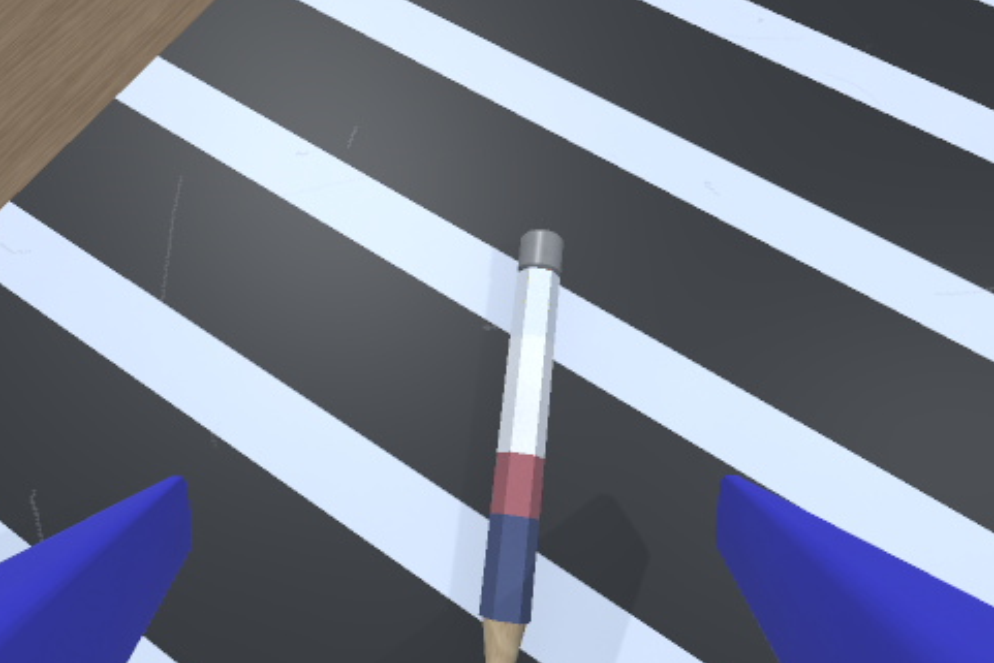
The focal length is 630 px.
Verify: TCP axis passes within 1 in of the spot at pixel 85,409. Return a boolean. False
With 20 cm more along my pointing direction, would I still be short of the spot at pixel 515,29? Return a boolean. False
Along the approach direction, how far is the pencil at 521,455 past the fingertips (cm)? Roughly 1.3 cm
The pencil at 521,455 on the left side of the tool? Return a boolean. False
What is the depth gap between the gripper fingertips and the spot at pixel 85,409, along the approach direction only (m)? Roughly 0.028 m
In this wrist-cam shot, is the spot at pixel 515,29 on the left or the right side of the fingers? Right
